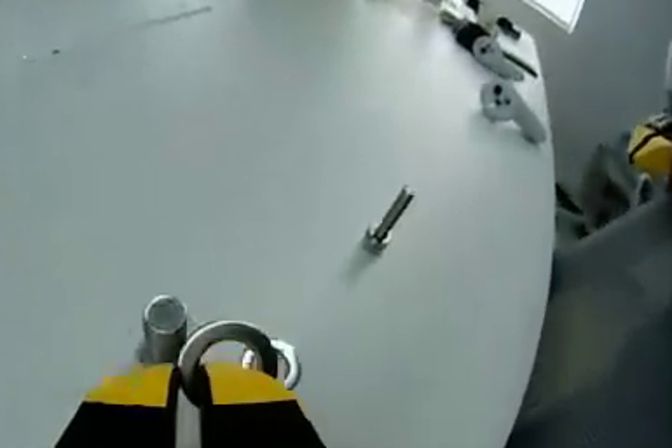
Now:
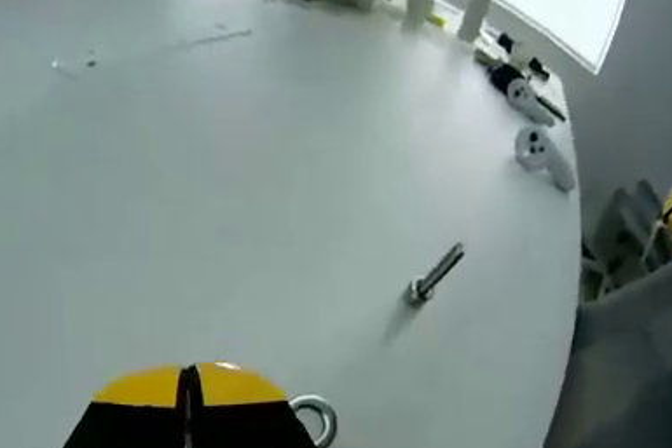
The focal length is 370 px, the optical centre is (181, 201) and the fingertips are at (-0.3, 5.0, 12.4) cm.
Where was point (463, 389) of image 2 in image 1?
[432, 332]
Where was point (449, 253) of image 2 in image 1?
[399, 196]
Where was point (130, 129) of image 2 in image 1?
[98, 107]
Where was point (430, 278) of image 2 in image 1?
[385, 222]
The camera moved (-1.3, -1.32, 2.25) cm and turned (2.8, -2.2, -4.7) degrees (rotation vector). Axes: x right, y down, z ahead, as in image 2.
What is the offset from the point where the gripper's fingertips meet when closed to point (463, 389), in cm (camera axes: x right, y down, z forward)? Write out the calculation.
In image 1: (432, 332)
Lens distortion: too large to triangulate
Depth by eye ≈ 17.2 cm
Right of the camera ≈ 19.3 cm
Down from the camera ≈ 12.8 cm
Offset = (right, down, depth) − fingertips = (19.3, 12.8, 17.2) − (-0.3, 5.0, 12.4) = (19.6, 7.8, 4.8) cm
If I closed now, would that point be between the fingertips? no
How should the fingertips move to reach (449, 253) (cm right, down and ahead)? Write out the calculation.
In image 1: (399, 196)
Lens distortion: too large to triangulate
Depth by eye ≈ 18.5 cm
Right of the camera ≈ 16.8 cm
Down from the camera ≈ 3.2 cm
Offset = (right, down, depth) − fingertips = (16.8, 3.2, 18.5) − (-0.3, 5.0, 12.4) = (17.1, -1.8, 6.1) cm
If I closed now, would that point be between the fingertips? no
